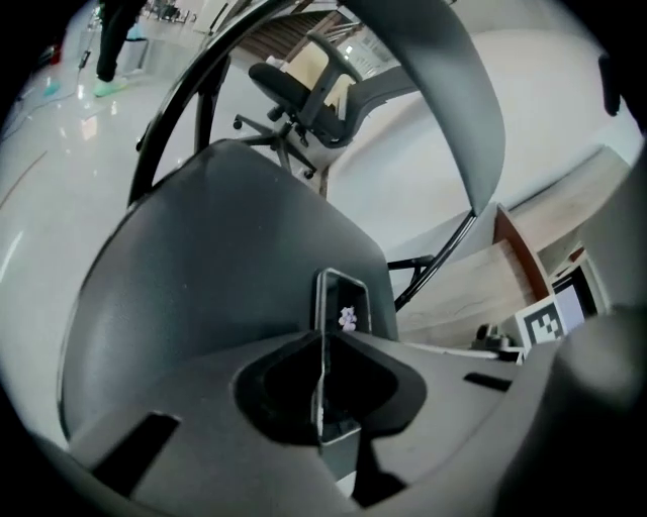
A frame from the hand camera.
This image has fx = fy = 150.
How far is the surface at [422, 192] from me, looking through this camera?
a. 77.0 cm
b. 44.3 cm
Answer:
b.
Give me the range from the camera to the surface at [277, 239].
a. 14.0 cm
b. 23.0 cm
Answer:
a.
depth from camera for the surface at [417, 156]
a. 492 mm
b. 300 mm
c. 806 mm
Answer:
a.
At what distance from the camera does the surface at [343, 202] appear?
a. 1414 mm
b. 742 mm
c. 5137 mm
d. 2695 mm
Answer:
b.
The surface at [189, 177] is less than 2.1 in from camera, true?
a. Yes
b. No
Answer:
b.
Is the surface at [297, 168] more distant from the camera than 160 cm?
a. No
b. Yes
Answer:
a.
